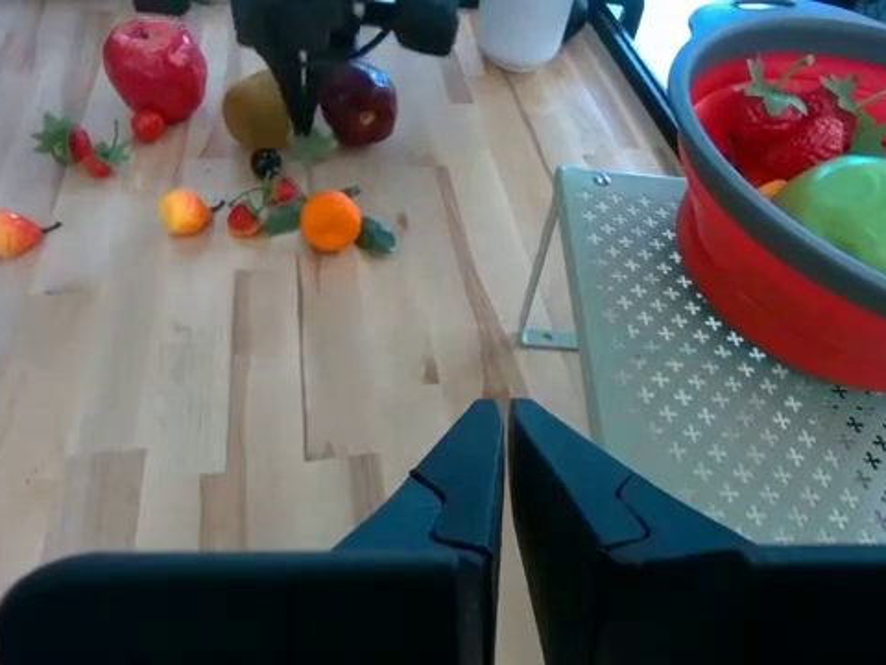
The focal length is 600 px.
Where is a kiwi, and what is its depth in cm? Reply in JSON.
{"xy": [255, 119], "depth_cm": 48.0}
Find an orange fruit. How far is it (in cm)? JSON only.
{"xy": [329, 215], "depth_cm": 42.5}
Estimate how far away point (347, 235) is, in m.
0.431
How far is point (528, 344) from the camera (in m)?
0.415
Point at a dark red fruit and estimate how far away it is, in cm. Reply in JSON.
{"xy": [359, 95], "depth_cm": 48.7}
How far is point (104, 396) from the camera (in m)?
0.356
